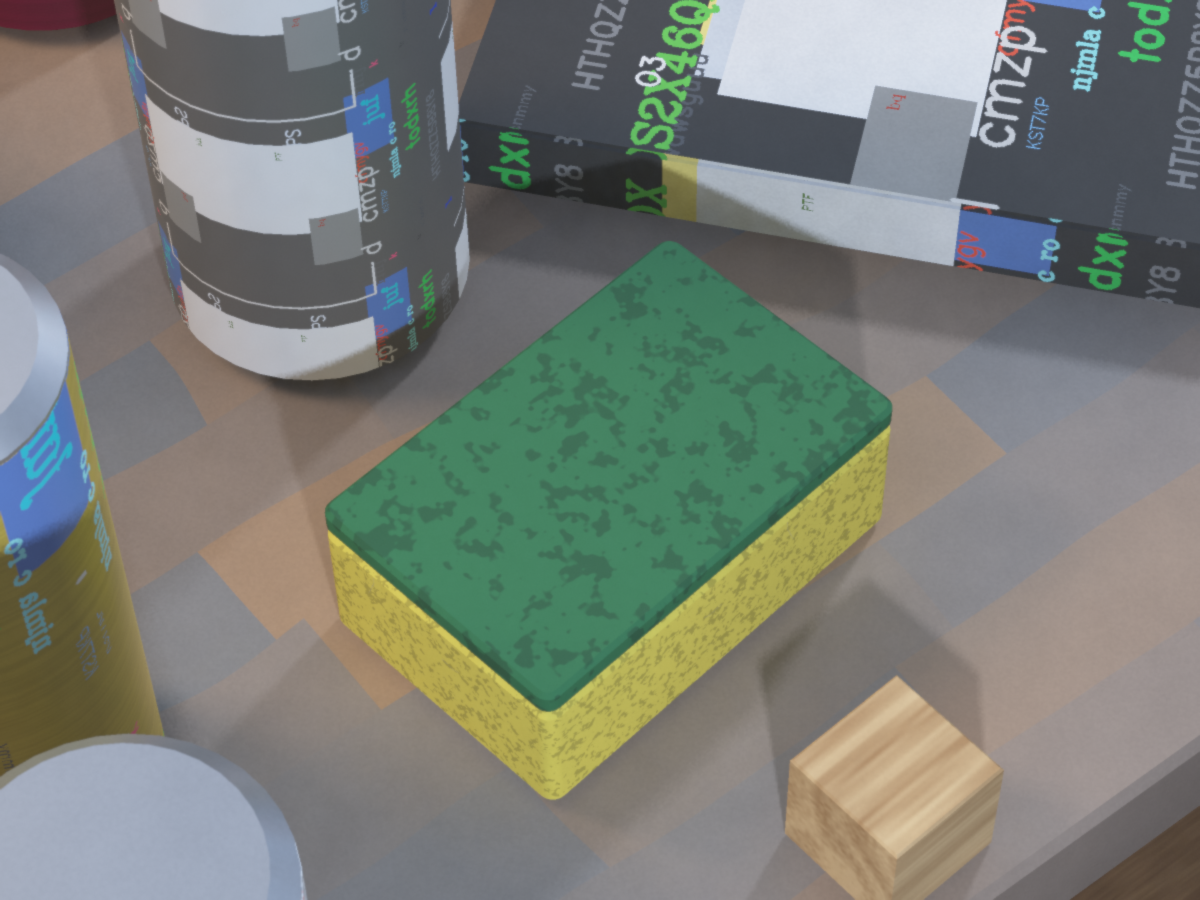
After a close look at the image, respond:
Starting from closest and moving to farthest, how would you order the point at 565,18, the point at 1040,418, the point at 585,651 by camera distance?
1. the point at 585,651
2. the point at 1040,418
3. the point at 565,18

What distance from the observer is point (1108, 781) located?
593mm

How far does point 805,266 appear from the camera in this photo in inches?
26.41

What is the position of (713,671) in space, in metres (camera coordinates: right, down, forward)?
(0.022, 0.044, 0.609)

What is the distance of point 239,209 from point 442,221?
4.7 centimetres

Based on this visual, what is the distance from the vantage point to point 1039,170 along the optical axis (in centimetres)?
66.1

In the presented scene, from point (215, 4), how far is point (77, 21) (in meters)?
0.157

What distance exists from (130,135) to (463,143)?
0.079m

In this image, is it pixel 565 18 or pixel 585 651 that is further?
pixel 565 18

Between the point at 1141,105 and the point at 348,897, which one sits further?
the point at 1141,105

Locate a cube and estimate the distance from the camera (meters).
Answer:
(892,798), 0.560 meters

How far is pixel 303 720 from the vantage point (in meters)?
0.604

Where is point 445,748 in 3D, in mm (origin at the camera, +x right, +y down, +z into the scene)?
(-30, 58, 599)

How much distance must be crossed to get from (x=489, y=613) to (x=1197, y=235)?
0.181 meters

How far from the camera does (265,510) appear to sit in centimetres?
63.4

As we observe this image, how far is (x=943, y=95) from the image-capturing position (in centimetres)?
67.4

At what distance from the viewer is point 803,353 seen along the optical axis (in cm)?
60.7

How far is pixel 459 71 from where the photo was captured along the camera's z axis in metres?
0.707
